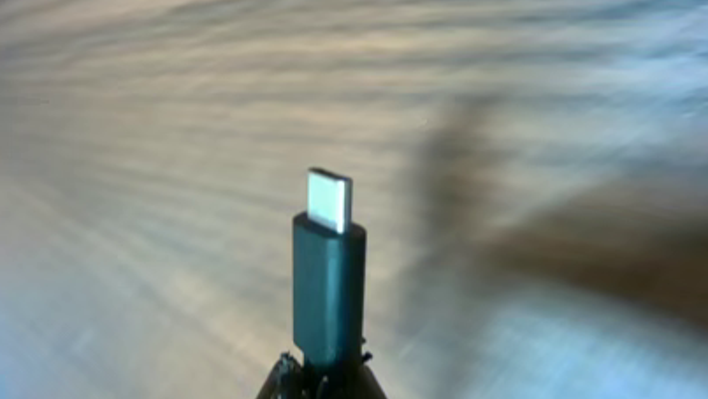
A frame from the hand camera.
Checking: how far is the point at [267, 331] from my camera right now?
About 154 millimeters.
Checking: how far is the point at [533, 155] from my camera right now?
About 93 millimeters.
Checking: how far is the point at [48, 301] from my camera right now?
About 255 millimeters.
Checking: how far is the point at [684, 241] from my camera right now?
About 83 millimeters.
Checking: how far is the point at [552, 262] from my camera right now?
About 97 millimeters.
